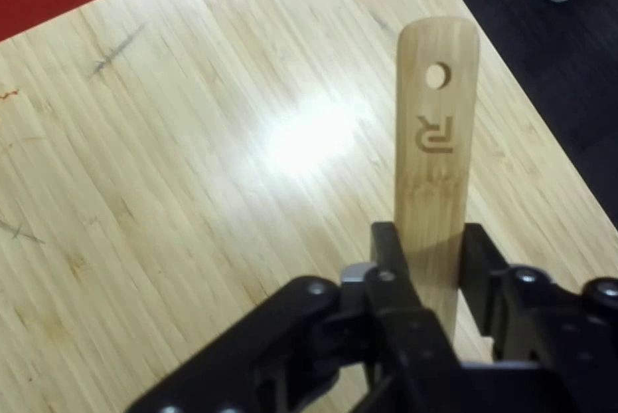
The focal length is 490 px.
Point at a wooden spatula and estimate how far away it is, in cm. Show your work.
Position in the image: (439, 40)
Endpoints: (395, 175), (468, 178)
Span in pixels = √((468 - 395)² + (178 - 175)²) = 73 px
Physical span ≈ 2.3 cm
Distance = focal length × physical span / span in pixels = 490 × 2.3 / 73 = 15.4 cm
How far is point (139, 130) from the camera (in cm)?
27.4
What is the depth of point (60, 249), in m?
0.26
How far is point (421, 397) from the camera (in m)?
0.08
